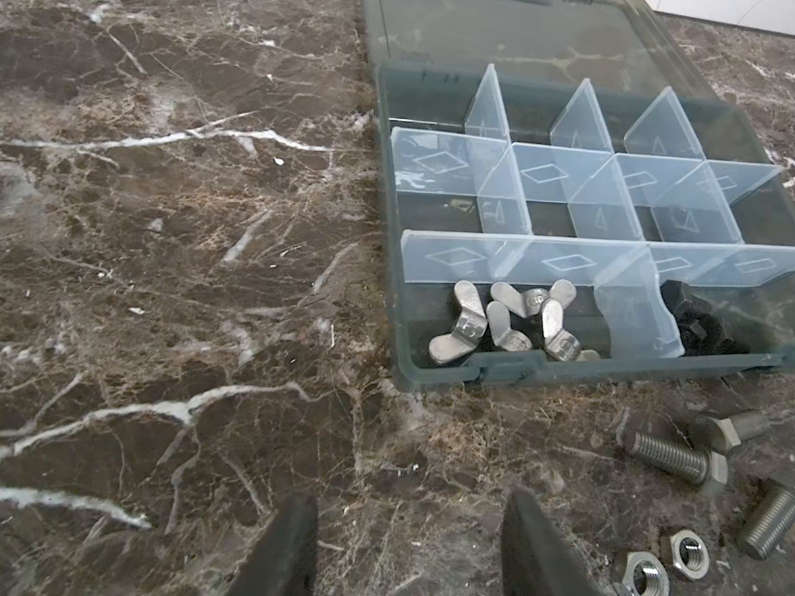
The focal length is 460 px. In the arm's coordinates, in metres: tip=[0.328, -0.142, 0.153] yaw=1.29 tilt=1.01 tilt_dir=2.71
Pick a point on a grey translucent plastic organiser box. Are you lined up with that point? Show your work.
Grey translucent plastic organiser box: at (606, 365)
Where the gripper would land, going straight down: (338, 533)
Gap right in the picture ≈ 0.128 m
Gap up in the picture ≈ 0.069 m
Picture right, in the arm's axes = (cos(yaw), sin(yaw)) = (cos(1.29), sin(1.29)) = (0.277, 0.961)
Picture up, in the arm's axes = (-sin(yaw), cos(yaw)) = (-0.961, 0.277)
Move = gap right · picture right + gap up · picture up = 0.128 · (0.277, 0.961) + 0.069 · (-0.961, 0.277) = (-0.031, 0.142) m
Goal = tip + move = (0.328, -0.142) + (-0.031, 0.142) = (0.297, 0.000) m
Length of the move = √((-0.031)² + 0.142²) = 0.145 m
Lined up (within 0.02 m)? 0.145 ≥ 0.02, so no
